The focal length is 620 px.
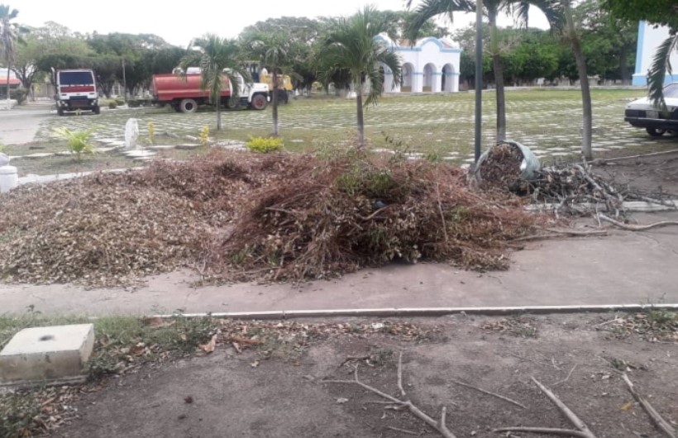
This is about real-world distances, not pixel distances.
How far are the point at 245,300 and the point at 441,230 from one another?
223cm

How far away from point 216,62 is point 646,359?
17.9m

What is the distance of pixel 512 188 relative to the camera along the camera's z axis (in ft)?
28.0

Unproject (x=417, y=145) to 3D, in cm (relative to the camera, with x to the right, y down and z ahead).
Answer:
(123, -115, 970)

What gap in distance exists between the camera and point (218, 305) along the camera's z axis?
5160mm

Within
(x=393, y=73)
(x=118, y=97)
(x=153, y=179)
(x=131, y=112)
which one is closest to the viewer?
(x=153, y=179)

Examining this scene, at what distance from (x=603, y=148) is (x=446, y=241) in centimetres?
990

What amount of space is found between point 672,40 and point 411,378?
11242mm

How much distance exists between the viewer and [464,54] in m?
62.2

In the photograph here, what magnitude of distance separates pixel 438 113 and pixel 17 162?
1831 centimetres

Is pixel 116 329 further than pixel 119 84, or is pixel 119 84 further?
pixel 119 84

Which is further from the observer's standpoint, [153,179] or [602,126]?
[602,126]

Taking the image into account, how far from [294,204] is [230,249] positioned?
835 mm

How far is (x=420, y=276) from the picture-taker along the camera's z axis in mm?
5809

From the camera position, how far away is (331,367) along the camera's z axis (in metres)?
4.00

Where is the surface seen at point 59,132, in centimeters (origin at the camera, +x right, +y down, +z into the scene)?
(-652, -201, 1434)

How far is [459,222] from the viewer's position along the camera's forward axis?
652 centimetres

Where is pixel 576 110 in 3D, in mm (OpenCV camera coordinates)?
(10695, -4892, 27703)

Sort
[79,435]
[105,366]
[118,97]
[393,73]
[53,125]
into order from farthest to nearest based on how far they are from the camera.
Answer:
[118,97]
[53,125]
[393,73]
[105,366]
[79,435]

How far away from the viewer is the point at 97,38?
55969mm

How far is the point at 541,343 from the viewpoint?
169 inches

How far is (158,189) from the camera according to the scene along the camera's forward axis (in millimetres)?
8609

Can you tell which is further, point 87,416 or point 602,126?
point 602,126
